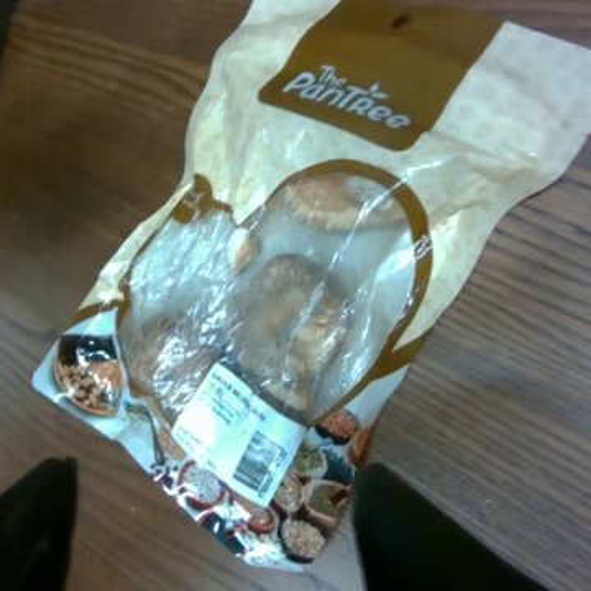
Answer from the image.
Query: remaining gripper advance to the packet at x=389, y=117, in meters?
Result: Estimated 0.128 m.
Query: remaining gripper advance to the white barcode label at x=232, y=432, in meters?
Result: Estimated 0.096 m.
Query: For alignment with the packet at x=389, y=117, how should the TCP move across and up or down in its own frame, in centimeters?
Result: The alignment correction needed for the packet at x=389, y=117 in the tool frame is 6.1 cm right and 5.0 cm up.
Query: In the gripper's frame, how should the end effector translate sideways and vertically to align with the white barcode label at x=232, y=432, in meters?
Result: Move the gripper 0.005 m right and 0.066 m down.
